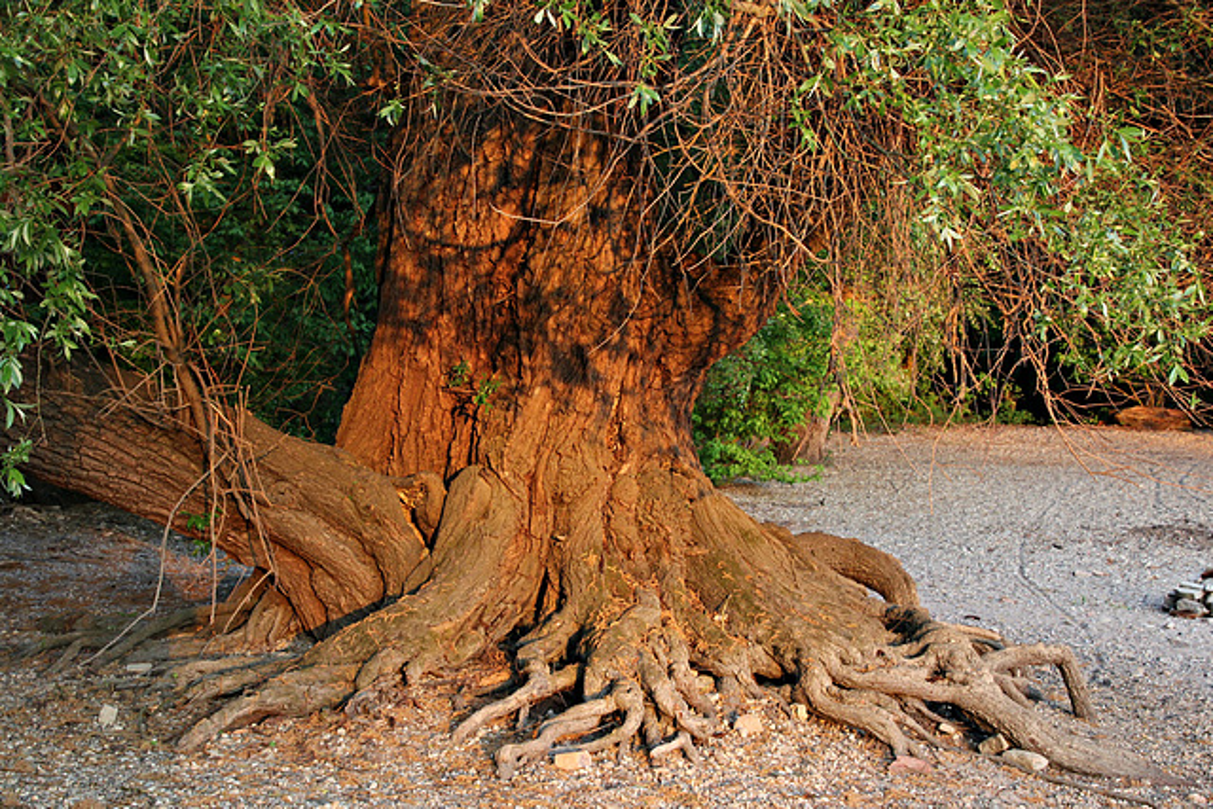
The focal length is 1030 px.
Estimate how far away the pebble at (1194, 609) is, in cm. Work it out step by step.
Edges: (1172, 608), (1212, 615)
True size ≈ 28.7 cm
Size in the image = √((1212 − 1172)² + (615 − 608)²) = 41 px
Depth = focal length × true size / size in the image = 1030 × 28.7 / 41 = 721.0 cm
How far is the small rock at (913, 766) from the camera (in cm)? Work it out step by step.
Edges: (887, 766), (932, 768)
True size ≈ 19.2 cm
Size in the image = √((932 − 887)² + (768 − 766)²) = 45 px
Depth = focal length × true size / size in the image = 1030 × 19.2 / 45 = 439.5 cm
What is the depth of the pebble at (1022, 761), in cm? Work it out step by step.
Edges: (1001, 753), (1048, 767)
True size ≈ 21.1 cm
Size in the image = √((1048 − 1001)² + (767 − 753)²) = 49 px
Depth = focal length × true size / size in the image = 1030 × 21.1 / 49 = 443.5 cm
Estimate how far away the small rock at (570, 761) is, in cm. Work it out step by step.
Edges: (553, 763), (591, 758)
True size ≈ 16.2 cm
Size in the image = √((591 − 553)² + (763 − 758)²) = 38 px
Depth = focal length × true size / size in the image = 1030 × 16.2 / 38 = 439.1 cm
